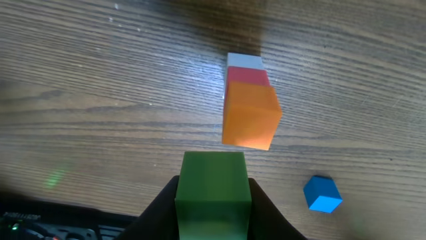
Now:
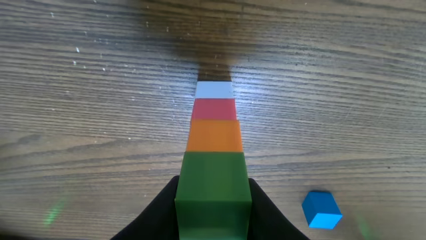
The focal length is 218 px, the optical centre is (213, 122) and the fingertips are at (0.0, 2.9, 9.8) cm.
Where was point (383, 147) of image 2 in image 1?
[390, 138]
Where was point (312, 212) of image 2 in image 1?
[313, 196]
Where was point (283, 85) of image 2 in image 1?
[308, 66]
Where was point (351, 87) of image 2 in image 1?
[371, 75]
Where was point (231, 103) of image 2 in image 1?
[264, 75]
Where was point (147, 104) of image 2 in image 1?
[175, 70]
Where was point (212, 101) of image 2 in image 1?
[246, 71]
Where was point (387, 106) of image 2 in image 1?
[401, 98]
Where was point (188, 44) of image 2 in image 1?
[226, 14]
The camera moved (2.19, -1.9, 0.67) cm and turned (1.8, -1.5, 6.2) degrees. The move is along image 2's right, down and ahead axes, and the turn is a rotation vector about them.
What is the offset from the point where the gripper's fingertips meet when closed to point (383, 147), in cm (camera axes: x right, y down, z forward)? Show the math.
Match in image 1: (390, 138)
Lens distortion: small
Without the rotation = (390, 138) rotated by (-1.8, 1.5, -6.2) degrees = (401, 125)
Parallax in y = 125 - 147 = -22 px
Pixels from centre = 125 - 122 = 3 px
Depth = (focal length * move down - pixels from centre * move ahead) / parallax = (218 * (-1.9) - 3 * 0.67) / (-22) = (-414.2 - 2.01) / (-22) = -416.21 / (-22) = 18.9 cm
Right of the camera ~ 15.0 cm
Down from the camera ~ 2.2 cm
Offset = (right, down, depth) - fingertips = (15.0, 2.2, 18.9) - (0.0, 2.9, 9.8) = (15.0, -0.7, 9.1) cm
Between the fingers? no
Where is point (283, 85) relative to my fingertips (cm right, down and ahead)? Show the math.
Match in image 1: (308, 66)
Lens distortion: small
Without the rotation = (308, 66) rotated by (-1.8, 1.5, -6.2) degrees = (308, 62)
Parallax in x = 308 - 283 = 25 px
Pixels from centre = 308 - 213 = 95 px
Depth = (focal length * move right - pixels from centre * move ahead) / parallax = (218 * 2.19 - 95 * 0.67) / 25 = (477.42 - 63.65) / 25 = 413.77 / 25 = 16.6 cm
Right of the camera = (x - centre x) * depth / focal length = (283 - 213) * 16.6 / 218 = 5.3 cm
Down from the camera = (y - centre y) * depth / focal length = (85 - 122) * 16.6 / 218 = -2.8 cm
Offset = (right, down, depth) - fingertips = (5.3, -2.8, 16.6) - (0.0, 2.9, 9.8) = (5.3, -5.7, 6.8) cm
Between the fingers? no
